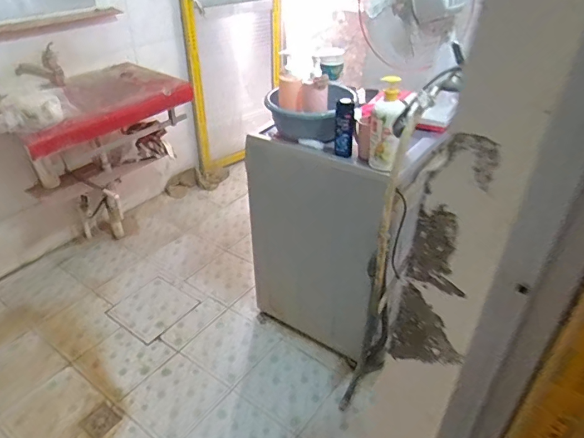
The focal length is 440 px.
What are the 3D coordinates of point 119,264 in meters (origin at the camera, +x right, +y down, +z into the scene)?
(-0.911, 0.242, 2.291)

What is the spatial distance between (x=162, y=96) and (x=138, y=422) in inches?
52.93

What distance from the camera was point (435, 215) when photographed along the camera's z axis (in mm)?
527

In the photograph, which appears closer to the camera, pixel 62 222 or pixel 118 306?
pixel 118 306

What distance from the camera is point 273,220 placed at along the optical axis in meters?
1.557

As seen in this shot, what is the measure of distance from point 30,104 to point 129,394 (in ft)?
3.658

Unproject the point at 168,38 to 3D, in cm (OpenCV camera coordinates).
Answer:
(-67.2, -98.2, 240.6)

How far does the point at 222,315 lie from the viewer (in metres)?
1.899

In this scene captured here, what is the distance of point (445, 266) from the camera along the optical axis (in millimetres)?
546

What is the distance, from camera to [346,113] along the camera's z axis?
4.158ft

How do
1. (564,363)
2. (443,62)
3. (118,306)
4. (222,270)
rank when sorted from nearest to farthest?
1. (564,363)
2. (443,62)
3. (118,306)
4. (222,270)

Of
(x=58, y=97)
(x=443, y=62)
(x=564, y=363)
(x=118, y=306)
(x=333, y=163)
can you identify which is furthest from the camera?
(x=118, y=306)

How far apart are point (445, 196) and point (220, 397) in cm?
133.0

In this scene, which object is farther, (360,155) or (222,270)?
(222,270)

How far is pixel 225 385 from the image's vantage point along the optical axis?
161.2cm

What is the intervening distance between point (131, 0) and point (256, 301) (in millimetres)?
1612

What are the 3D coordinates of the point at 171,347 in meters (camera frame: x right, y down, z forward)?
(-0.493, 0.523, 1.761)

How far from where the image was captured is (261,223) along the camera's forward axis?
1.620m

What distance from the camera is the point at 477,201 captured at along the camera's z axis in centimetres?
48.7

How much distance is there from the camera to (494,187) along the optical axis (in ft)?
1.536

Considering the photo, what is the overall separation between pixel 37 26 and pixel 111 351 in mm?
1405

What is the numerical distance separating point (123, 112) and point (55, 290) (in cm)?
94.5

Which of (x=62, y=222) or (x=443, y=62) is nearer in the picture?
(x=443, y=62)
